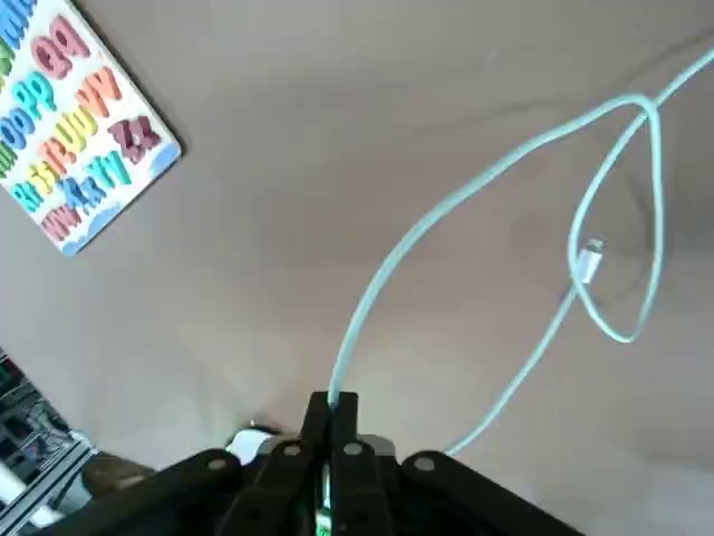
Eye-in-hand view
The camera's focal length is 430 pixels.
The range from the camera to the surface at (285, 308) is 17.8 inches.
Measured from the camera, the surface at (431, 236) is 13.2 inches away.
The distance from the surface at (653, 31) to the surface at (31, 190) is 23.9 inches.
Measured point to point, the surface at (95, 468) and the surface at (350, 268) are 40.8 inches apart.
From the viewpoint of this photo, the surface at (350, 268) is 15.2 inches away.
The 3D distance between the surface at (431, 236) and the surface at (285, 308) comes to 7.4 inches.
